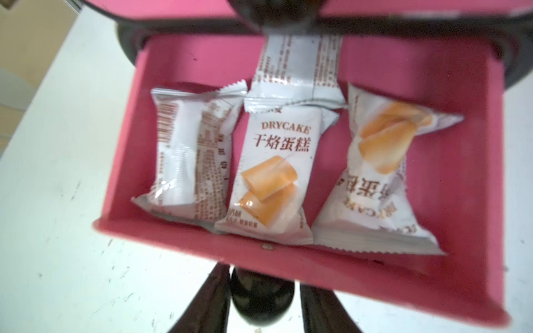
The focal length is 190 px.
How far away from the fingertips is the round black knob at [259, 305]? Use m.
0.022
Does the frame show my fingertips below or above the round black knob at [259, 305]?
above
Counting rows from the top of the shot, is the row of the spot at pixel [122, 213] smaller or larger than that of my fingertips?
smaller
